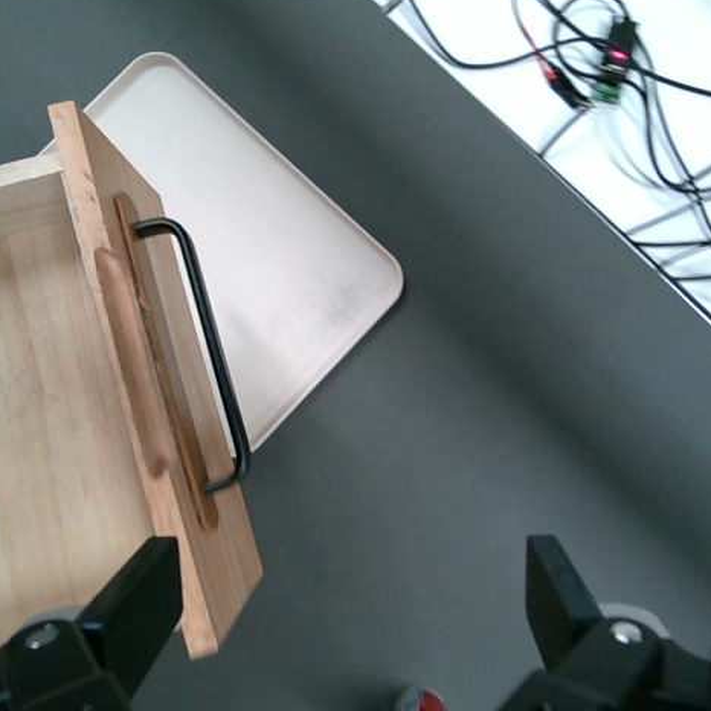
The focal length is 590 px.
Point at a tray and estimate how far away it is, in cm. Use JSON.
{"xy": [301, 283], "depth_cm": 61.2}
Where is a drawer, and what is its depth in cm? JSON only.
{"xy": [57, 432], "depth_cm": 37.7}
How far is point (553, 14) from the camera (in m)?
0.640
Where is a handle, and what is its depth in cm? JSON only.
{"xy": [154, 226], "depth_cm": 33.9}
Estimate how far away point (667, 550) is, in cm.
59.7
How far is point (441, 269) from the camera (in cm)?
61.5
